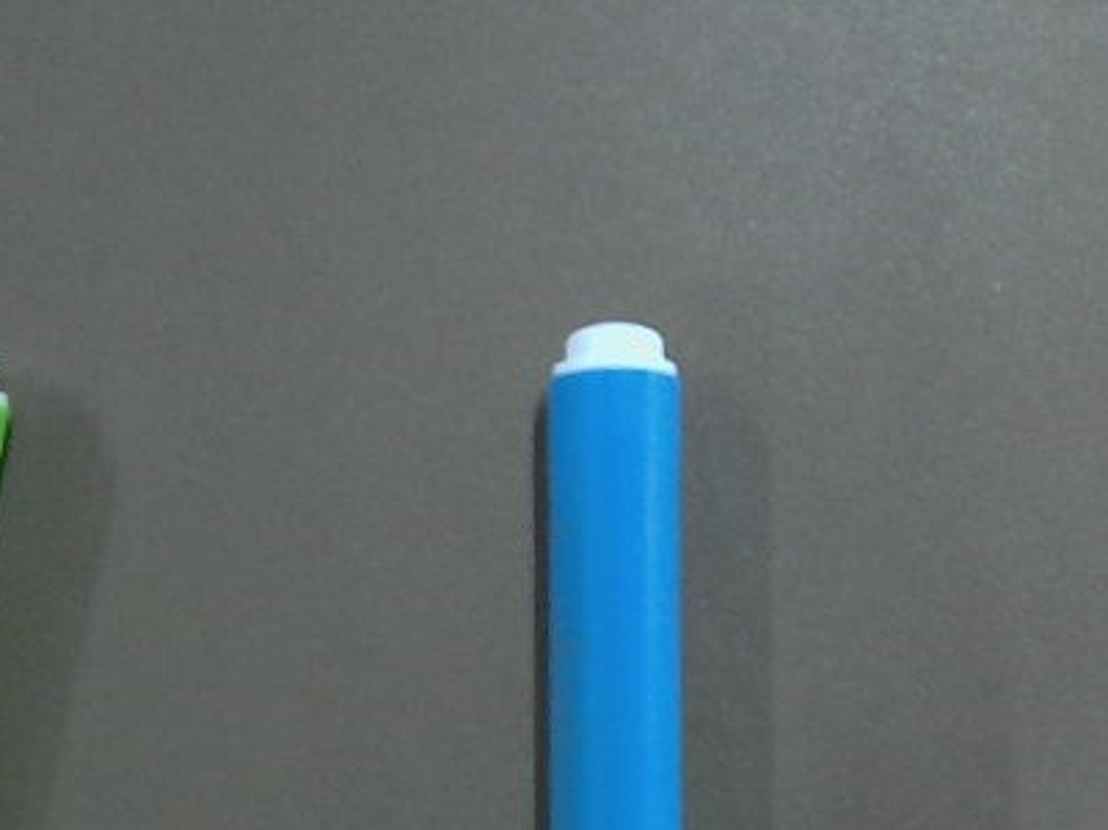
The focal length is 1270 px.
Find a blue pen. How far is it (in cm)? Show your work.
Position in the image: (618, 390)
Opposite edges: (552, 743), (679, 743)
Size in the image = 679 - 552 = 127 px
Actual size ≈ 1.5 cm
Depth = focal length · actual size / size in the image = 1270 · 1.5 / 127 = 15.0 cm
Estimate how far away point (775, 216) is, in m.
0.163
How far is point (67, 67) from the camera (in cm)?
16.5
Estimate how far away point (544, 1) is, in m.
0.165
